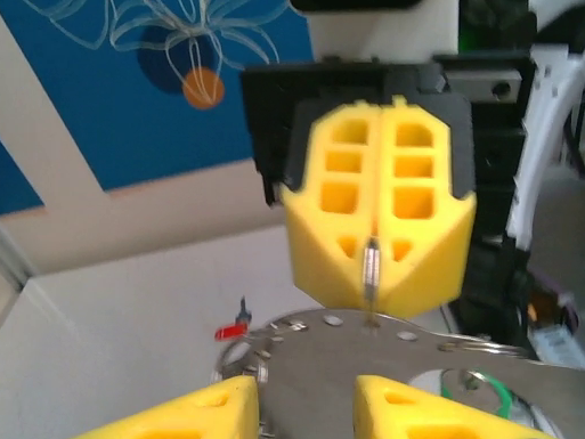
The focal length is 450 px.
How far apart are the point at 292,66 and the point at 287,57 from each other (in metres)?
0.533

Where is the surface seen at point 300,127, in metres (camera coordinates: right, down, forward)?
(0.002, -0.028, 0.135)

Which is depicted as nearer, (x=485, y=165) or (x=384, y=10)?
(x=384, y=10)

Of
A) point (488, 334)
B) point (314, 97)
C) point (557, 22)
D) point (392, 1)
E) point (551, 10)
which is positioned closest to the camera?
point (392, 1)

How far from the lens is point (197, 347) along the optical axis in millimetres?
625

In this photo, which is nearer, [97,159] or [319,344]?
[319,344]

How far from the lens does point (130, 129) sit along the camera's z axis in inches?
28.05

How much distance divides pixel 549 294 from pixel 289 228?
540mm

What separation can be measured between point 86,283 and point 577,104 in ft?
2.841

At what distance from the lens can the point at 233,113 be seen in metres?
0.703

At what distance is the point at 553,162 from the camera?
0.759 meters

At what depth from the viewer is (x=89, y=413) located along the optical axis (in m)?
0.580

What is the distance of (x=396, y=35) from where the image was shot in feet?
0.486

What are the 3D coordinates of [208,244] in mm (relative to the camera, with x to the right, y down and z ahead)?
(-150, 45, 802)

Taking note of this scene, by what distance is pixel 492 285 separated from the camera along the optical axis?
441 mm

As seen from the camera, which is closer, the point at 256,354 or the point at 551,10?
the point at 256,354

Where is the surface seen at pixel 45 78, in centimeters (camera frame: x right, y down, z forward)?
(-36.2, -20.7, 66.2)

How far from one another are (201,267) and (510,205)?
2.110 feet

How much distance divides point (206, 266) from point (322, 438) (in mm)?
673

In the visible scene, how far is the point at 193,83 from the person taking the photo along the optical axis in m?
0.673

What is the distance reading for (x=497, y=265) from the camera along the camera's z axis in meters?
0.436

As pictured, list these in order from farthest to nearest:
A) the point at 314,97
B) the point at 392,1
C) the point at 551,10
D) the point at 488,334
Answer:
the point at 488,334, the point at 551,10, the point at 314,97, the point at 392,1

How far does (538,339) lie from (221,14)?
578mm
